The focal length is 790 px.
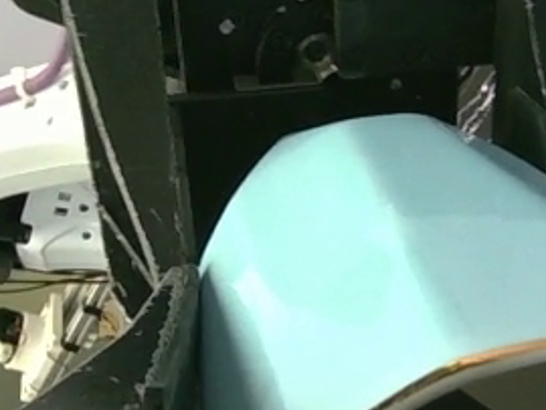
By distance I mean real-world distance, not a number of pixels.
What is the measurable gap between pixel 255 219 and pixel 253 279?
0.016m

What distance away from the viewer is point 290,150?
0.140 m

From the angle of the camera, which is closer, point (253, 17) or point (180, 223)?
point (180, 223)

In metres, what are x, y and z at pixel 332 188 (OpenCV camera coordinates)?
(0.009, -0.002, 0.119)

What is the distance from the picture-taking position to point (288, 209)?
4.78 inches

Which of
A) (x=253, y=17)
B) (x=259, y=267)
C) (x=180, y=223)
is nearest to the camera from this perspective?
(x=259, y=267)

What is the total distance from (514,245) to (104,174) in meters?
0.101

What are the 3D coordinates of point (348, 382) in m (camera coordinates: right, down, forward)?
(0.009, 0.020, 0.092)

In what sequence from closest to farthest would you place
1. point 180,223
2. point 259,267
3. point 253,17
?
point 259,267 → point 180,223 → point 253,17

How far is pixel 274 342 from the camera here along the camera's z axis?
0.326ft

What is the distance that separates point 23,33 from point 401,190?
67.1 centimetres

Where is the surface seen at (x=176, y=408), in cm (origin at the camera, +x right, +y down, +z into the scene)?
(-1.2, 2.6, 10.0)

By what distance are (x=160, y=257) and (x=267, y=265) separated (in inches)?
1.89

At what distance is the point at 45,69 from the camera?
0.393 meters

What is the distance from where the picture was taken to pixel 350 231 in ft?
0.347

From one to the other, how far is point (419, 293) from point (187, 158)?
0.119 meters

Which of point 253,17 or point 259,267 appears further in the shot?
point 253,17

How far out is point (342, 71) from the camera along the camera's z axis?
0.192m

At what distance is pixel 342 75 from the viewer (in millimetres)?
193

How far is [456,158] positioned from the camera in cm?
12.0

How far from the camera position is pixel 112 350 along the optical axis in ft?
0.337
